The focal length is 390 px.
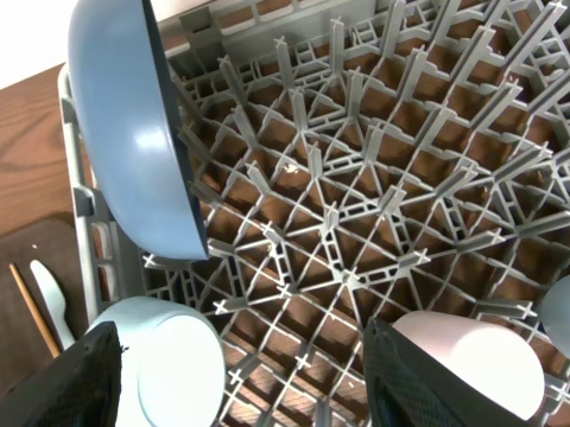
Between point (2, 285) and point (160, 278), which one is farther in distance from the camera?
point (2, 285)

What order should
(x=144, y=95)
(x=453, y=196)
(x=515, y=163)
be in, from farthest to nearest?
(x=453, y=196)
(x=515, y=163)
(x=144, y=95)

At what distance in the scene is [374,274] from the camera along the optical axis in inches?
14.60

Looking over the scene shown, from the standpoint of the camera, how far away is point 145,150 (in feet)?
0.588

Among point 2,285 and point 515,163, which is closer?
point 515,163

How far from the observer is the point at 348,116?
15.72 inches

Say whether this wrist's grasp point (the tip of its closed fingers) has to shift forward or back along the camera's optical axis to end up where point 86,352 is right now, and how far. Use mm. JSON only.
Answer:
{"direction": "back", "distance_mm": 22}

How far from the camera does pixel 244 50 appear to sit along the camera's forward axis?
406 mm

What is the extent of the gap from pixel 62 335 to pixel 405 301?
1.175 feet

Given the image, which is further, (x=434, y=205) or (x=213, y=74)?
(x=213, y=74)

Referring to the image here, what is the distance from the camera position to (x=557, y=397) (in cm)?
33.2

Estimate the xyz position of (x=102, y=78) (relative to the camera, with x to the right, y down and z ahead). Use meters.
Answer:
(-0.087, -0.065, 0.176)

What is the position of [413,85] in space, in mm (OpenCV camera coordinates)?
(120, -120, 374)

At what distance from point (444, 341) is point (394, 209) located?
0.149 meters

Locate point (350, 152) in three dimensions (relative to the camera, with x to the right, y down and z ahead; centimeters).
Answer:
(6.5, -6.1, 39.4)

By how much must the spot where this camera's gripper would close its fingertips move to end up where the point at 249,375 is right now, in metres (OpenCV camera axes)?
(-0.025, 0.124, 0.281)

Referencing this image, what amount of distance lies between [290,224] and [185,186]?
210mm

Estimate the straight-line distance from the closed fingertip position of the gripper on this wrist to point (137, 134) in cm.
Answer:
12.5

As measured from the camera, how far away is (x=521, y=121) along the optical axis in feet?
1.267

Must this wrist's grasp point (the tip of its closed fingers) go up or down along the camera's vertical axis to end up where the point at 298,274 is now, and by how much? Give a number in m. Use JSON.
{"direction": "down", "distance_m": 0.026}

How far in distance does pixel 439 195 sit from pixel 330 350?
0.178 m

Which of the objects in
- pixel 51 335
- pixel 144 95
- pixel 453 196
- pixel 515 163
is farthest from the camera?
pixel 51 335

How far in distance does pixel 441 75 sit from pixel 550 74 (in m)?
0.096

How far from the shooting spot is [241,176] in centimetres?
40.1

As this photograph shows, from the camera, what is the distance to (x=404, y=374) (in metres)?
0.073

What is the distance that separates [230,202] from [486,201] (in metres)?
0.243

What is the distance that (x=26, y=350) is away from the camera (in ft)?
1.333
